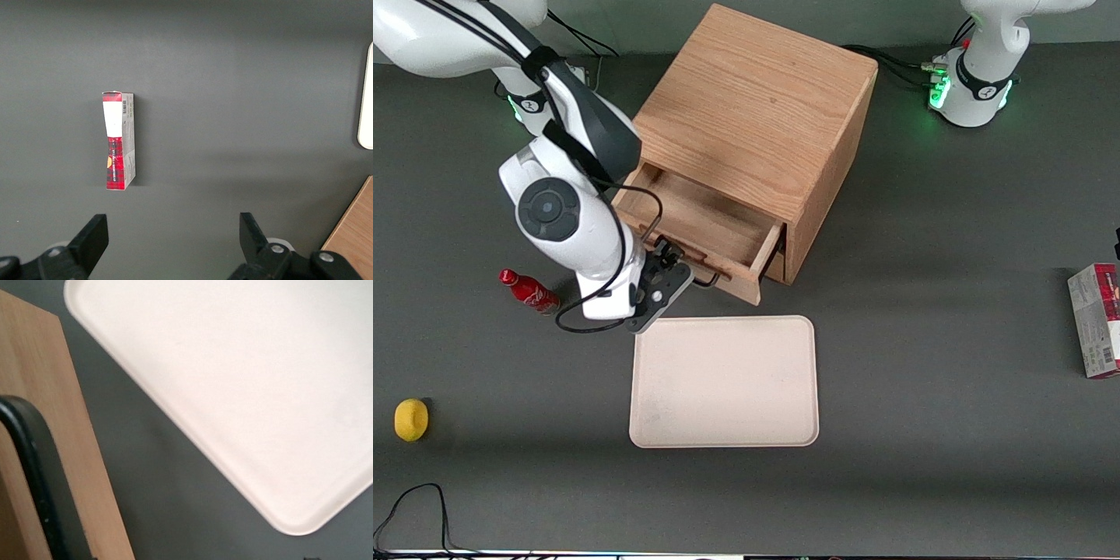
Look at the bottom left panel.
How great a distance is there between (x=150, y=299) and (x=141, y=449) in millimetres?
161

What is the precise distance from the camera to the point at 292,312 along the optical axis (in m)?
0.345

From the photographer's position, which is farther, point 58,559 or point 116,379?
point 116,379

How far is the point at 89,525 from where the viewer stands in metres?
0.191

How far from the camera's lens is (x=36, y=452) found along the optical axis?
0.114 m

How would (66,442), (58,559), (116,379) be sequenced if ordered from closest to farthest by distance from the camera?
(58,559)
(66,442)
(116,379)

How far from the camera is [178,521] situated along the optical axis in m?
0.389

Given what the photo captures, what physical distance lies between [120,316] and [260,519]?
267 millimetres

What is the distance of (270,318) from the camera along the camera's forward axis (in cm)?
35.0

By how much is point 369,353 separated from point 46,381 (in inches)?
11.43

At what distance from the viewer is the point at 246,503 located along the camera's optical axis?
0.369 metres

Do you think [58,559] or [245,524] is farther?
[245,524]

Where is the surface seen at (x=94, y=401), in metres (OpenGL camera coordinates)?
(-0.103, 0.020, -0.405)

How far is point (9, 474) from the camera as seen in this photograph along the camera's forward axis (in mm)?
153

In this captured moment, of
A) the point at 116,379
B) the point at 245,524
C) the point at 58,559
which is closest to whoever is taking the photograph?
the point at 58,559

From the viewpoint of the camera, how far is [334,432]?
1.121ft

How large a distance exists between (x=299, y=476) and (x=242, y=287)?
20.2cm

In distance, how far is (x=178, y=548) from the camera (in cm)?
39.1

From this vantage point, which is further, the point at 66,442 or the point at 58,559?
the point at 66,442

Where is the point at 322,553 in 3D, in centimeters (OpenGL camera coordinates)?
(14.7, -14.4, -35.2)

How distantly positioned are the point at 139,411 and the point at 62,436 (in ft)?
0.642

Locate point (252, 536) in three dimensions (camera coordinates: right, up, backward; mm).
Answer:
(73, -129, -369)

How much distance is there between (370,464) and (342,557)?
105mm
